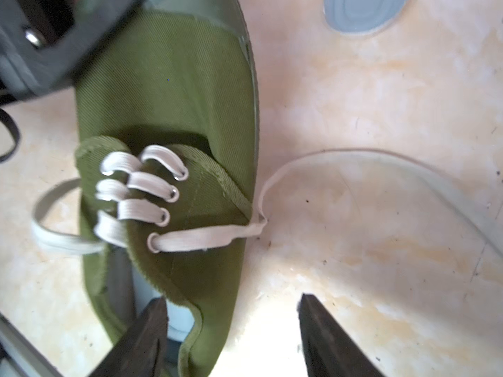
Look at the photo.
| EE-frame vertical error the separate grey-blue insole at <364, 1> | 127 millimetres up |
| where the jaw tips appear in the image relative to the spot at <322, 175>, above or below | below |
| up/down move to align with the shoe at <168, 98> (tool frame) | 68 millimetres up |
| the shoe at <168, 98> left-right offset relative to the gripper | 37 millimetres to the left |
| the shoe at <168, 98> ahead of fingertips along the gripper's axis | 80 millimetres |
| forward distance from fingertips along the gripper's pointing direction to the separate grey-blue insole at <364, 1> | 183 millimetres |
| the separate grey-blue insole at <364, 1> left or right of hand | right |
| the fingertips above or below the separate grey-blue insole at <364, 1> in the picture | below |
